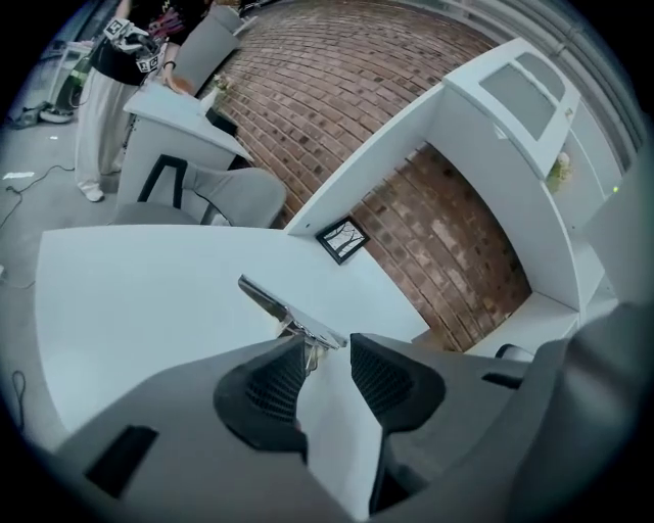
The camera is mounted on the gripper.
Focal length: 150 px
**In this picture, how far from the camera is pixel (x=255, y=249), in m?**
~0.223 m.

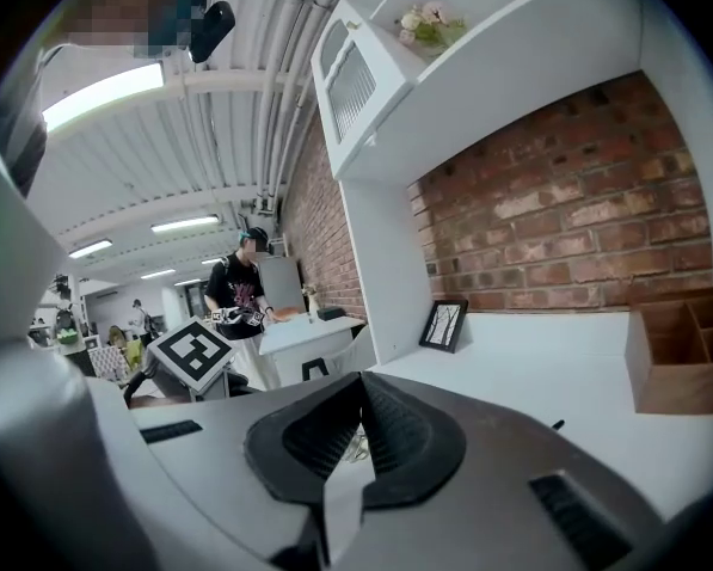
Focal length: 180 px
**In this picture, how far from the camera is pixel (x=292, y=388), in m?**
~0.084 m.

